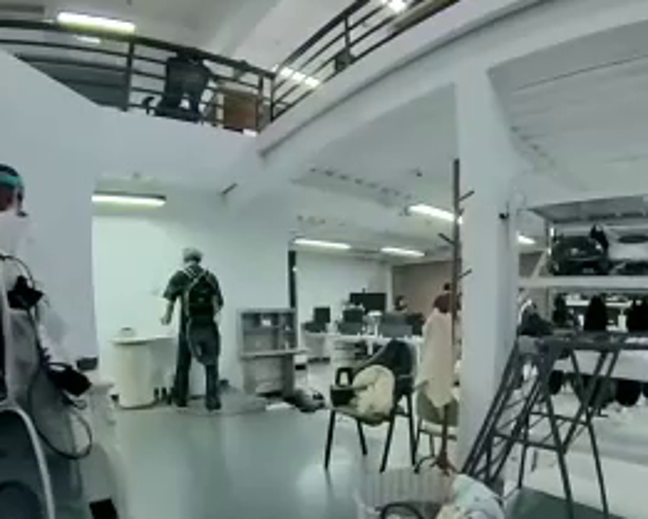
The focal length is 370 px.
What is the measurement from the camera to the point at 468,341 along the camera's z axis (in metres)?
2.061

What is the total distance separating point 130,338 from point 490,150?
4115 millimetres

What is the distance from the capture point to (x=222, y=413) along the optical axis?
3801mm

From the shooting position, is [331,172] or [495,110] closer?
[495,110]

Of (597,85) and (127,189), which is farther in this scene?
(127,189)

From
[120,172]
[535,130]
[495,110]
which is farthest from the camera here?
[120,172]

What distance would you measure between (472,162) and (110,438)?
92.99 inches

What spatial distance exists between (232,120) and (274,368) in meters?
3.513

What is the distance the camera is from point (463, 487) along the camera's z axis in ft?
3.479

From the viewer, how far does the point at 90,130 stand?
1.937m

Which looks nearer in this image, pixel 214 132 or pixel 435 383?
pixel 435 383

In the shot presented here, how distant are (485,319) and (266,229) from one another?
459.1cm

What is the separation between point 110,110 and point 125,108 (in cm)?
27.3

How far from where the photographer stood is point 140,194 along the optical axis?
466.6 centimetres

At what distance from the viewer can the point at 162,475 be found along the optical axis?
2039mm

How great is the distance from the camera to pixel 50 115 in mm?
1780

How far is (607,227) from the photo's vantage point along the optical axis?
213.1 centimetres

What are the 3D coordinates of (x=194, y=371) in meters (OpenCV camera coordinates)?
(-1.634, 1.342, 4.403)

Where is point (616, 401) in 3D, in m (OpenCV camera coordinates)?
(1.881, 0.792, 1.895)

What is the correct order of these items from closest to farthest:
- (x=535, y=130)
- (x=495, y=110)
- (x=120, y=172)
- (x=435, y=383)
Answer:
(x=435, y=383)
(x=495, y=110)
(x=535, y=130)
(x=120, y=172)

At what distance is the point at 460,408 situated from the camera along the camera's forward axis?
203.4 centimetres

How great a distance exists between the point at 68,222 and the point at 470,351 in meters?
2.303

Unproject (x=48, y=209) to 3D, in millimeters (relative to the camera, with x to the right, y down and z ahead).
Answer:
(-1368, -315, 1698)
